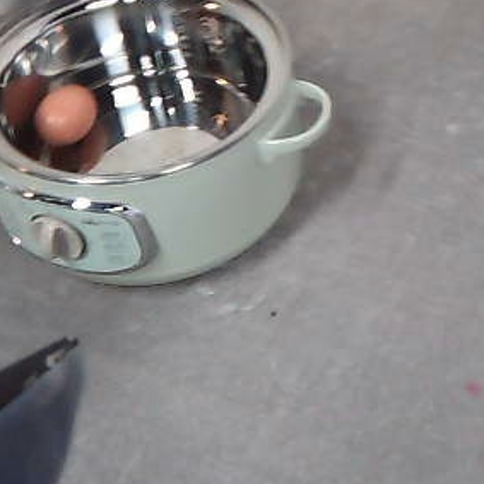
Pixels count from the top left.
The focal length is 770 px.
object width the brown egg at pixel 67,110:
1.8 inches
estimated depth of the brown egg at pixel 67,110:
23.8 inches
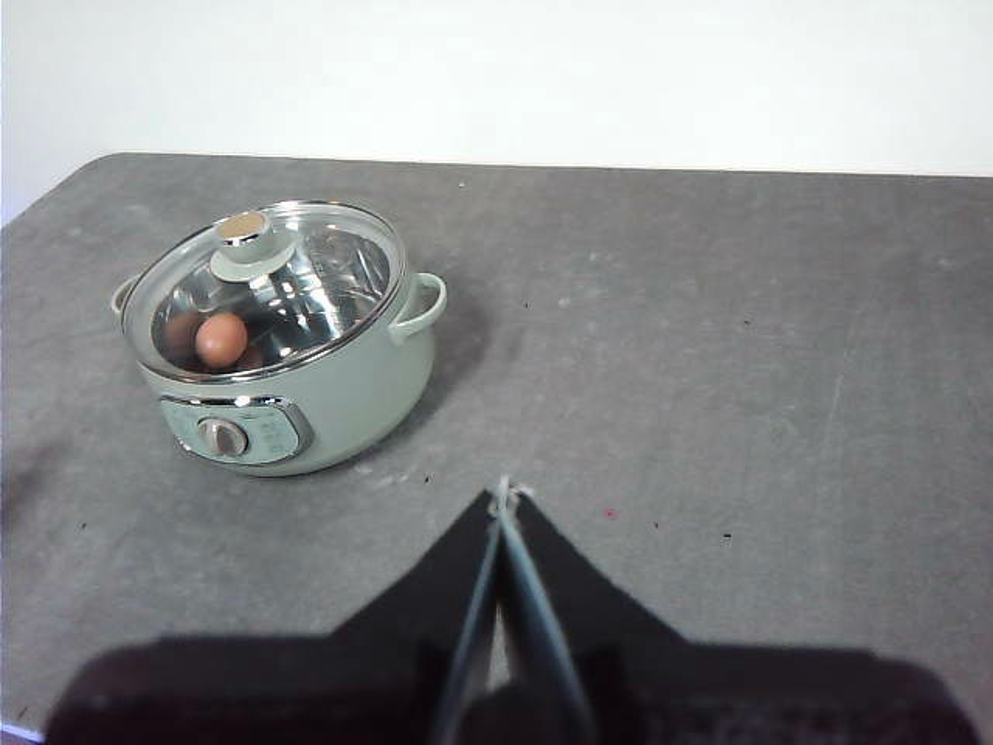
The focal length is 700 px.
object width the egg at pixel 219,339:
2.0 inches
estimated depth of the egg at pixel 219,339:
24.7 inches
